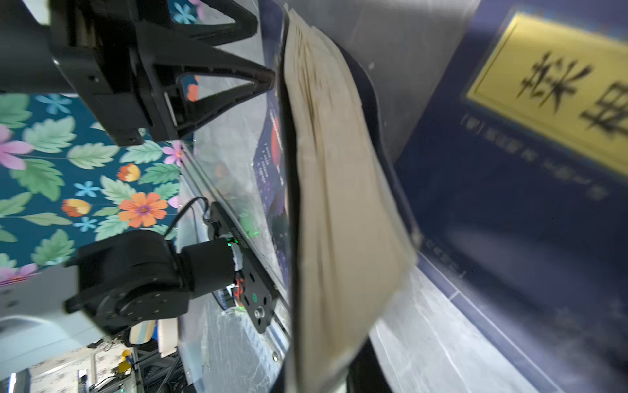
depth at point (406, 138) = 140 mm
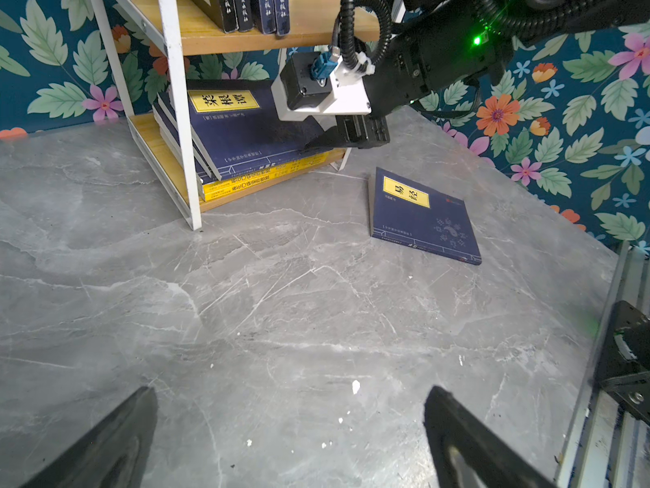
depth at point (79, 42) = 352 mm
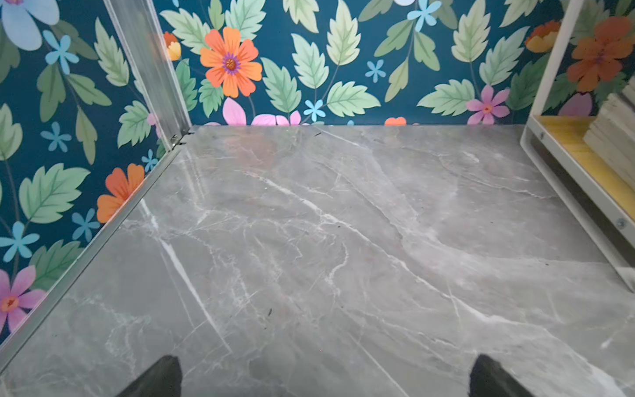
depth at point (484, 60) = 393 mm
